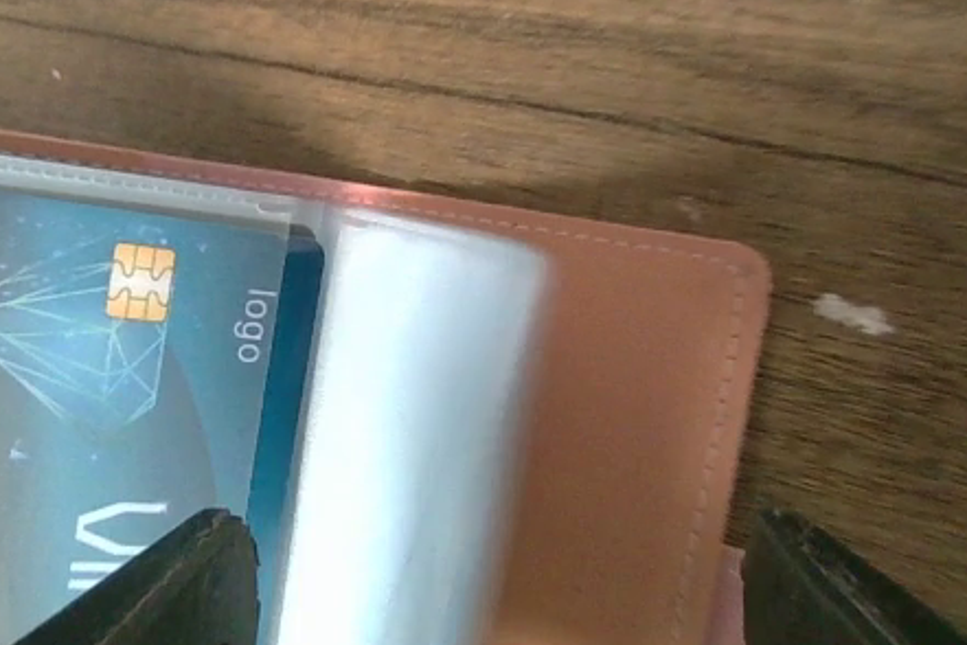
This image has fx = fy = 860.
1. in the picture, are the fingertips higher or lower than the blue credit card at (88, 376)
lower
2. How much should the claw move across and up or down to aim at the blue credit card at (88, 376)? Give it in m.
left 0.058 m, up 0.006 m
